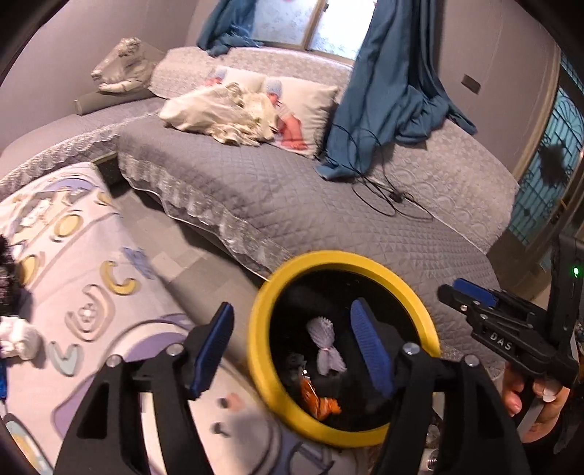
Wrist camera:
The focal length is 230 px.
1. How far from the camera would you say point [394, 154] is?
34.7in
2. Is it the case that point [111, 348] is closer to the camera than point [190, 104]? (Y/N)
Y
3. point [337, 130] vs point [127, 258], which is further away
point [337, 130]
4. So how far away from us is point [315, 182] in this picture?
28.9in
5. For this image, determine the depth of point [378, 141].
33.1in
